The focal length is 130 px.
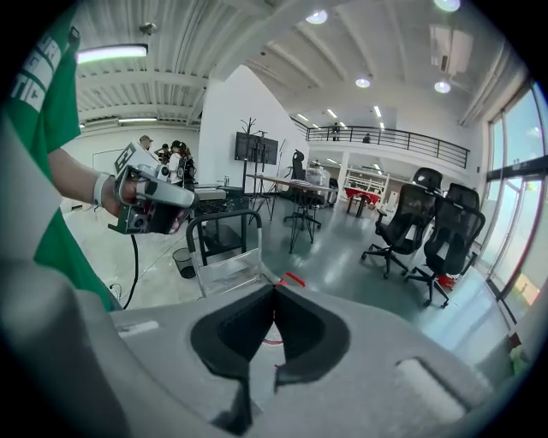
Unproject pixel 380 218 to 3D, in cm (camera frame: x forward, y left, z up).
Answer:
(128.0, -124.0, 2.0)

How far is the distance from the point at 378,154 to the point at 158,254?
716.1 cm

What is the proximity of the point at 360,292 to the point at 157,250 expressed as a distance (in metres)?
2.485

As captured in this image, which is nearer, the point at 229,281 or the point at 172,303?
the point at 172,303

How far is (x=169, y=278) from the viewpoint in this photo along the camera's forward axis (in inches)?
43.22

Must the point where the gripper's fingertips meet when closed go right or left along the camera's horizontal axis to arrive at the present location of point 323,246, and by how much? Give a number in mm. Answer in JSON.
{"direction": "right", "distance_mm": 640}

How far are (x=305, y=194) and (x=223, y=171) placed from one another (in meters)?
2.132

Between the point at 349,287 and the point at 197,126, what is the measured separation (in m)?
6.098

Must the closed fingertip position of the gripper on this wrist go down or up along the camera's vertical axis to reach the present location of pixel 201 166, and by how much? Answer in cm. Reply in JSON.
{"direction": "up", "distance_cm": 97.0}

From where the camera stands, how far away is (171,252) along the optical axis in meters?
1.467

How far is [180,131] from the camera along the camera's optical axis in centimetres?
351.0

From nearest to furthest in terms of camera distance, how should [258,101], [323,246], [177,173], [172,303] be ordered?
1. [172,303]
2. [323,246]
3. [177,173]
4. [258,101]

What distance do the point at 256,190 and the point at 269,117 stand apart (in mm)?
2152

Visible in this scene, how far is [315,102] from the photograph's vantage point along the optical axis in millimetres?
5256

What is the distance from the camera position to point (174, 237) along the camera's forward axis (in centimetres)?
180.0

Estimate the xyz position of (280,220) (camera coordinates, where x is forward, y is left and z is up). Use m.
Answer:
(2.311, -0.088, -0.002)

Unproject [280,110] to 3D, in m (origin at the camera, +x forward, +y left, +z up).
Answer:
(3.244, -0.149, 3.343)

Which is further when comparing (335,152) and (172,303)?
(335,152)

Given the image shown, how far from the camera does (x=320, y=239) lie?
1.805 m

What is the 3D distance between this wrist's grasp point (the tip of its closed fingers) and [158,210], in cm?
19.8

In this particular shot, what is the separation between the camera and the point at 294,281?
1.033 metres

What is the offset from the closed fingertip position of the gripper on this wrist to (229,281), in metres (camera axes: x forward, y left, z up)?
(1.148, 0.487, -0.603)

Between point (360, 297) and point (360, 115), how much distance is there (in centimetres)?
833.4

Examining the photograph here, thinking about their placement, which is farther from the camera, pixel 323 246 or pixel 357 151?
pixel 357 151

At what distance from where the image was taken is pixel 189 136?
12.524ft

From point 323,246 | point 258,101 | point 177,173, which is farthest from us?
point 258,101

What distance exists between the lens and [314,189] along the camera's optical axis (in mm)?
1149
